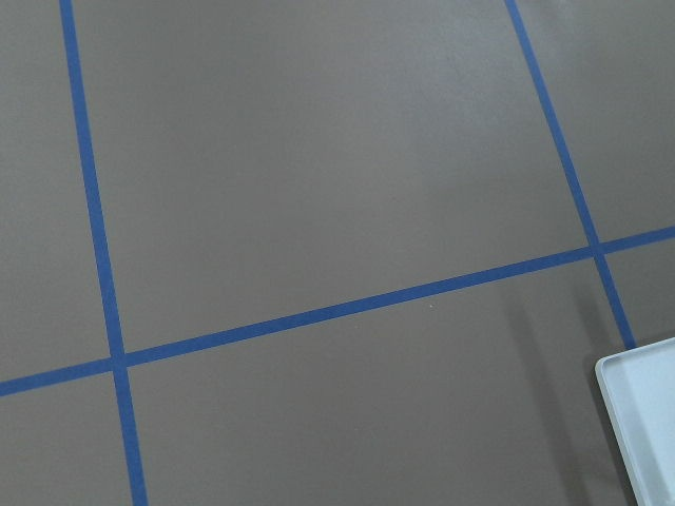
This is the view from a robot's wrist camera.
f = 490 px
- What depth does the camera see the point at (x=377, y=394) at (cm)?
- approximately 37.7 cm
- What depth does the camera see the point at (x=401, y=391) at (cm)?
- approximately 37.9 cm
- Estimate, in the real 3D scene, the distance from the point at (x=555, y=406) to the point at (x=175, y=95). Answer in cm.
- approximately 40.1 cm
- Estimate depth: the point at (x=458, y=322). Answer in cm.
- approximately 39.6 cm
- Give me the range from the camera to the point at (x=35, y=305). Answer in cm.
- approximately 36.5 cm
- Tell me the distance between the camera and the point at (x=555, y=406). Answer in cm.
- approximately 38.9 cm
